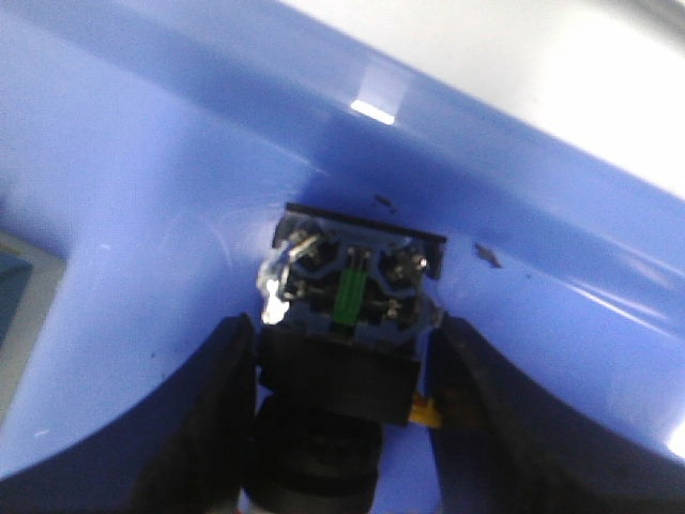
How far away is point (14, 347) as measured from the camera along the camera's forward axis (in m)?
0.127

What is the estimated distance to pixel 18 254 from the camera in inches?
4.76

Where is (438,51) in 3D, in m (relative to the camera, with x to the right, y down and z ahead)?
(0.025, -0.047, 0.137)

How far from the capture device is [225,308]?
0.449 feet

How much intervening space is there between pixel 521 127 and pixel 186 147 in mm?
81

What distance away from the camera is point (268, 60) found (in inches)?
4.17

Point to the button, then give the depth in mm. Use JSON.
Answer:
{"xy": [348, 311], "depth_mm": 107}

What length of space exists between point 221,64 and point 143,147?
1.43 inches

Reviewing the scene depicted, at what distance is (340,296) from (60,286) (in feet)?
0.253

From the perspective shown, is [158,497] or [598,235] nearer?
[158,497]

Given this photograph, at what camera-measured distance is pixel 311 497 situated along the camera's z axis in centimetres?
10.2

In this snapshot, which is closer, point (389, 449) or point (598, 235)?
point (598, 235)

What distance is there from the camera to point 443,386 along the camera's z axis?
0.107 m

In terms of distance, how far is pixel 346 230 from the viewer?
11.1cm

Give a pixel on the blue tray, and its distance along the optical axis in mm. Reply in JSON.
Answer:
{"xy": [162, 214], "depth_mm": 135}

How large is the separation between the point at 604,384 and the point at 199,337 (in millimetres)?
107

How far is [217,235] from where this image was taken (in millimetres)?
136

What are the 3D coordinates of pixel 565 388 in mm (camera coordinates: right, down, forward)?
(59, 41, 139)

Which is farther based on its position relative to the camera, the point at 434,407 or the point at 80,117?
the point at 80,117
